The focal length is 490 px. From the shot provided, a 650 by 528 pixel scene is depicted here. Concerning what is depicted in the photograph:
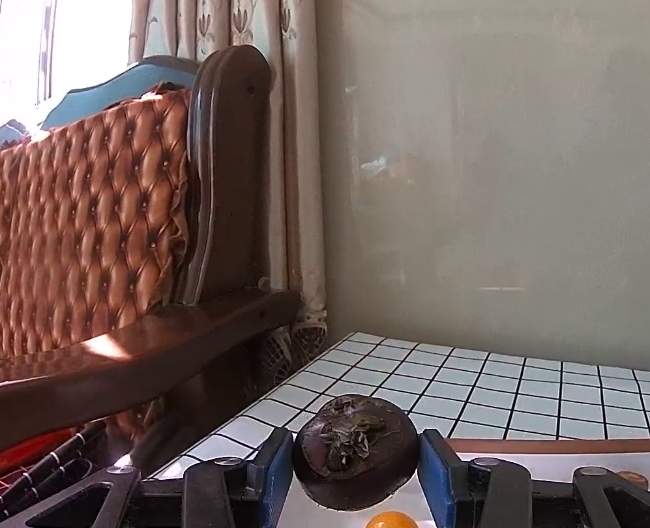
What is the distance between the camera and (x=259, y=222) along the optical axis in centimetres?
67.4

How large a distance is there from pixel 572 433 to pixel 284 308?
37.2 centimetres

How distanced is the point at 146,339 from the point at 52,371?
0.394 feet

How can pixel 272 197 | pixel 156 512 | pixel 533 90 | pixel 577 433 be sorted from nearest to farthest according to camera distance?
pixel 156 512 → pixel 577 433 → pixel 533 90 → pixel 272 197

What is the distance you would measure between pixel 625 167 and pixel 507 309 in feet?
0.782

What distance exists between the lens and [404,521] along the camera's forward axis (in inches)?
9.38

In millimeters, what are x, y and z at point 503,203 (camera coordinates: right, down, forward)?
(221, -80, 580)

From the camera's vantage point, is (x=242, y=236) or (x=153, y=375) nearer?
(x=153, y=375)

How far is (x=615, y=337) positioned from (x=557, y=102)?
30.3 centimetres

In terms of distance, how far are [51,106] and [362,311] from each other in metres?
0.738

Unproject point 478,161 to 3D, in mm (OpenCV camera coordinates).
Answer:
(191, -133, 589)

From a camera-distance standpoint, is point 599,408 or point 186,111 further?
point 186,111

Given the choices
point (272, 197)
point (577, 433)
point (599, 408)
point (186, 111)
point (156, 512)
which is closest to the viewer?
point (156, 512)

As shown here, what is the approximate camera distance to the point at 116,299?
1.913ft

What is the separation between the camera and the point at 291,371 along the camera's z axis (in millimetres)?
696

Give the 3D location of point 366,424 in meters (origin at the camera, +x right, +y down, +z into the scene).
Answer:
(0.012, 0.046, 0.135)

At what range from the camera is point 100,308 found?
1.953 ft

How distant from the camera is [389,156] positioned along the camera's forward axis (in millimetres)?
643

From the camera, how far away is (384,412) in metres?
0.140

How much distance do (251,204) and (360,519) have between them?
44.5 centimetres

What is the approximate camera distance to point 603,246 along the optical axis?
0.527 m

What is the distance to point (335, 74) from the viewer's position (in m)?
0.661

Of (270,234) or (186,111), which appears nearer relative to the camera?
(186,111)
